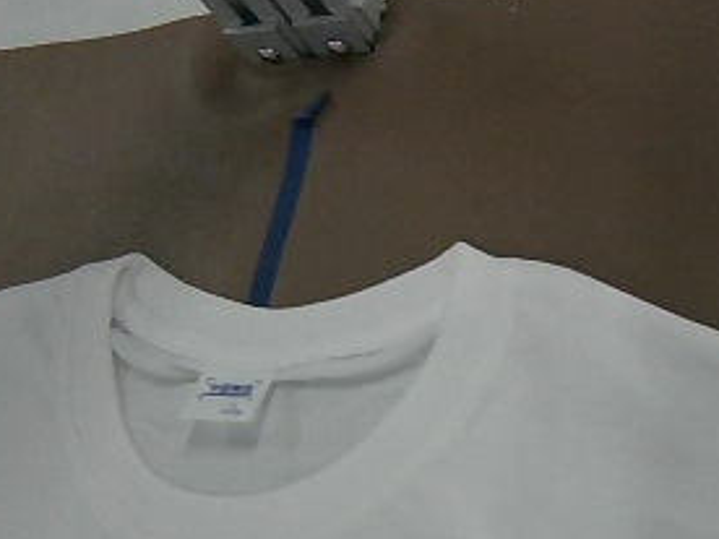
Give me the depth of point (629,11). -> 45.2 cm.
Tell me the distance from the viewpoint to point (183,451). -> 45.3 cm.
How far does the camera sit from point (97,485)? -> 46.5 cm.
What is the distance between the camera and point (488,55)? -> 47.5 cm.
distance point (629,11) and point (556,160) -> 6.7 cm.
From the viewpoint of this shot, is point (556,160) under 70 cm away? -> Yes.
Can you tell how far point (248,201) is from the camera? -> 50.0 cm.
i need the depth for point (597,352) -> 38.7 cm.
